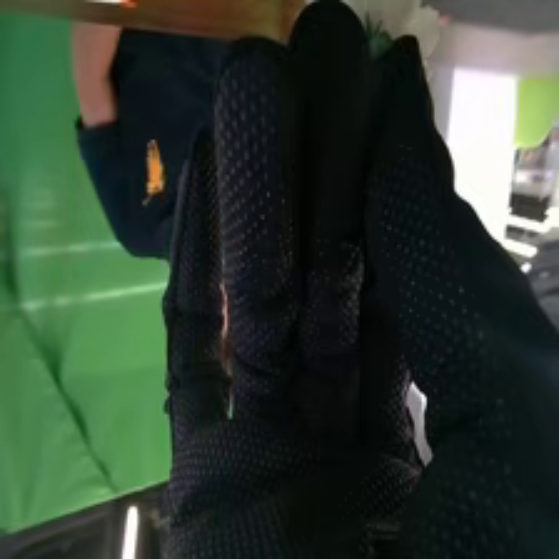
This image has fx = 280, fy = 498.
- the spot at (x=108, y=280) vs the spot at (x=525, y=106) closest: the spot at (x=108, y=280)
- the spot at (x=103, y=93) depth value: 67.1 cm
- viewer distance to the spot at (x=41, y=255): 106.8 cm
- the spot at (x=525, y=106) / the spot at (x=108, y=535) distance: 317.8 cm
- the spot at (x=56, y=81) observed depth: 101.3 cm
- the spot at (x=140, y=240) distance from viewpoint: 76.1 cm
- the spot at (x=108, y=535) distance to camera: 212.7 cm
